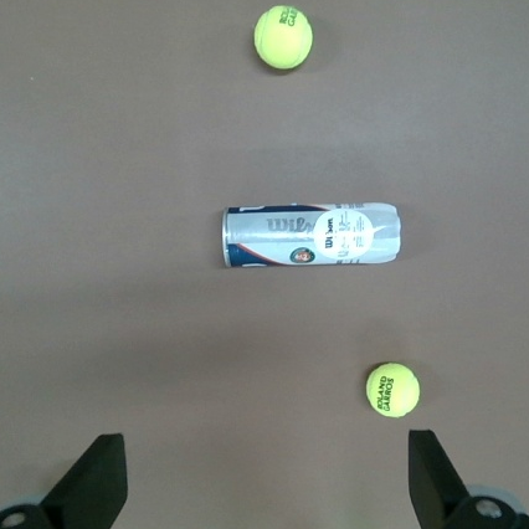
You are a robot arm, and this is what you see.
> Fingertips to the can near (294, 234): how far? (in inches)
16.2
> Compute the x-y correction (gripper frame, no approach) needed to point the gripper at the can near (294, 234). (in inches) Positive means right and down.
[0.4, -1.9]
